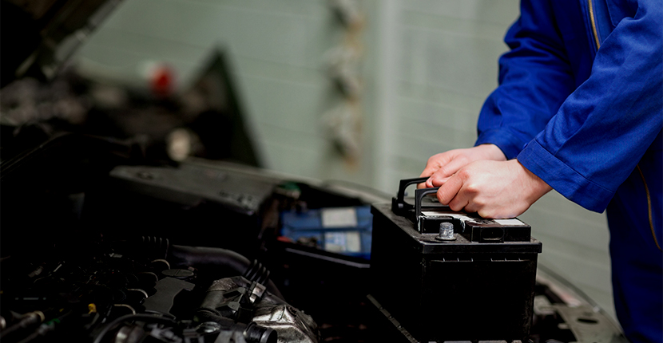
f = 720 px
In the depth comparison of the black rubber hose near (x=220, y=263) and the surface at (x=649, y=65), the closer one is the surface at (x=649, y=65).
The distance from the camera to the surface at (x=525, y=250) is 36.4 inches.
In camera coordinates, the surface at (x=607, y=57) has a depth of 37.8 inches.
The range from the camera to the surface at (x=97, y=262) is 39.7 inches.
From the black rubber hose near (x=220, y=263) to the surface at (x=97, y=262) it is 6.9 inches.
Going straight from the surface at (x=607, y=57) to the surface at (x=525, y=250) covers 11.0 inches.
